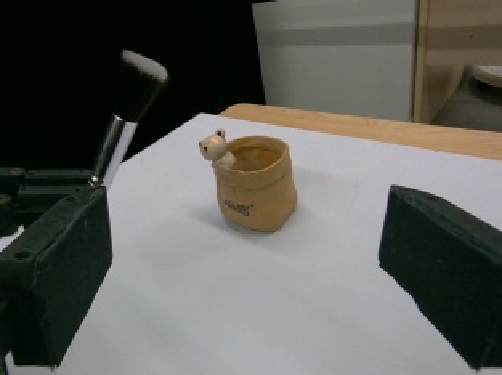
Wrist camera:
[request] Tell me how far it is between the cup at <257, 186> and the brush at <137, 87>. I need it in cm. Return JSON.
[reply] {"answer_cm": 18.0}
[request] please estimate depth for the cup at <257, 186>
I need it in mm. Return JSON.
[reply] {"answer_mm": 325}
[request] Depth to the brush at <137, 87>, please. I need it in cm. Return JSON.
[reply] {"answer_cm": 17.1}
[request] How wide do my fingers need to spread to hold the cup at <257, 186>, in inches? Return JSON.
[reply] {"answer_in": 3.0}
